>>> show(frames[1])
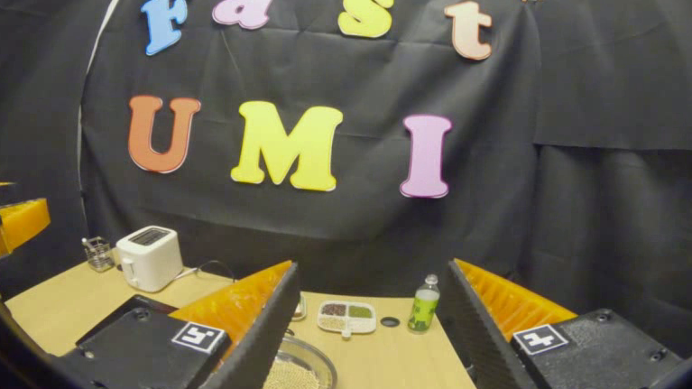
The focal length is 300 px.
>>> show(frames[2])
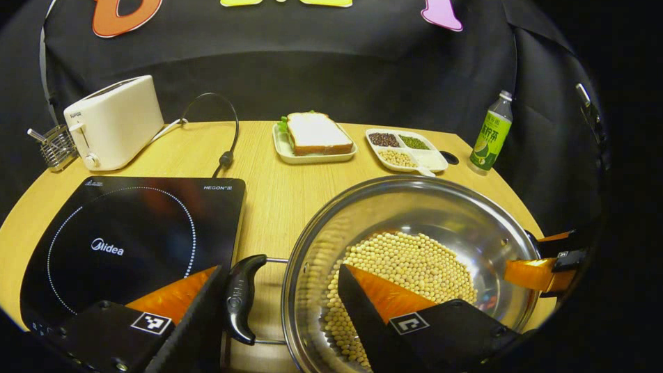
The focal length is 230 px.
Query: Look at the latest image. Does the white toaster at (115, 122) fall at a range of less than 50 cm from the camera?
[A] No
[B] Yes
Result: B
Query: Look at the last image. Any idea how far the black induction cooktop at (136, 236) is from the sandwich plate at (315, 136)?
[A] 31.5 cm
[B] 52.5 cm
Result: A
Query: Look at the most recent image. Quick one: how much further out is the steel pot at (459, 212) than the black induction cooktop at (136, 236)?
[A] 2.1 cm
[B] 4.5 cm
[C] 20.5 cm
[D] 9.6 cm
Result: D
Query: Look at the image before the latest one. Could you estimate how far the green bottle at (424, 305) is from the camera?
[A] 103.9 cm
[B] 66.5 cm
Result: B
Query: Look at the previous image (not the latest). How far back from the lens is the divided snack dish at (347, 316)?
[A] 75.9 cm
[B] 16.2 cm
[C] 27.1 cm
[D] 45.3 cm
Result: A
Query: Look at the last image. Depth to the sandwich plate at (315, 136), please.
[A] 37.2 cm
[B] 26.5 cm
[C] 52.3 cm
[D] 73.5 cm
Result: A
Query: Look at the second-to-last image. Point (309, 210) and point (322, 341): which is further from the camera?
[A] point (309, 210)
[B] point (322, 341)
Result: A
